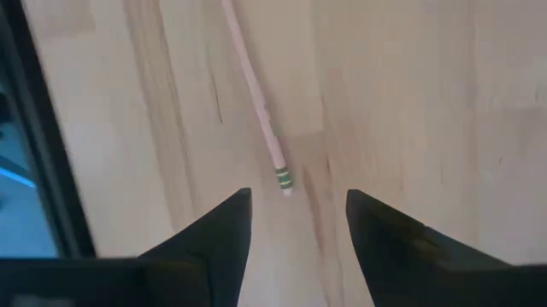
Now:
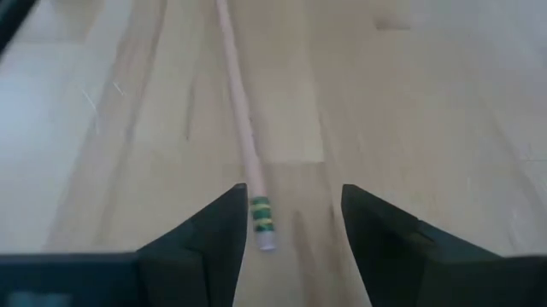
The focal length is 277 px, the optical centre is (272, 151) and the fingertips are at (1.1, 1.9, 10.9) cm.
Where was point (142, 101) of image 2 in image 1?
[177, 92]
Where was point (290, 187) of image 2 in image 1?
[299, 155]
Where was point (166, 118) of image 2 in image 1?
[201, 107]
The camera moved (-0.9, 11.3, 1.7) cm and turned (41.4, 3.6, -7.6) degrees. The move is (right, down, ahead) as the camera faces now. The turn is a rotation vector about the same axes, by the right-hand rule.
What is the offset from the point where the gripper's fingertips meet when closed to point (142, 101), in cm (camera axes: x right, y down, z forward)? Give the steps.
Same point in image 1: (177, 92)
Lens distortion: small
Corrected for the turn = (177, 92) rotated by (-41.4, -3.6, 7.6) degrees = (140, 291)
Shift in y = 291 - 101 = 190 px
Pixels from centre = 291 - 151 = 140 px
Depth = (focal length · move down - pixels from centre · move ahead) / shift = (277 · 11.3 - 140 · 1.7) / 190 = (3130.1 - 238) / 190 = 2892.1 / 190 = 15.2 cm
Right of the camera = (x - centre x) · depth / focal length = (142 - 272) · 15.2 / 277 = -7.1 cm
Down from the camera = (y - centre y) · depth / focal length = (101 - 151) · 15.2 / 277 = -2.7 cm
From the fingertips = (right, down, depth) - fingertips = (-7.1, -2.7, 15.2) - (1.1, 1.9, 10.9) = (-8.2, -4.6, 4.3) cm
If I closed now, would that point be between the fingertips? no
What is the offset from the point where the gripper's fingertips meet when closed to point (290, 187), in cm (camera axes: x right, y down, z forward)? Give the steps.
Same point in image 1: (299, 155)
Lens distortion: small
Corrected for the turn = (299, 155) rotated by (-41.4, -3.6, 7.6) degrees = (269, 405)
Shift in y = 405 - 187 = 218 px
Pixels from centre = 405 - 151 = 254 px
Depth = (focal length · move down - pixels from centre · move ahead) / shift = (277 · 11.3 - 254 · 1.7) / 218 = (3130.1 - 431.8) / 218 = 2698.3 / 218 = 12.4 cm
Right of the camera = (x - centre x) · depth / focal length = (290 - 272) · 12.4 / 277 = 0.8 cm
Down from the camera = (y - centre y) · depth / focal length = (187 - 151) · 12.4 / 277 = 1.6 cm
From the fingertips = (right, down, depth) - fingertips = (0.8, 1.6, 12.4) - (1.1, 1.9, 10.9) = (-0.3, -0.3, 1.5) cm
If I closed now, would that point be between the fingertips? maybe
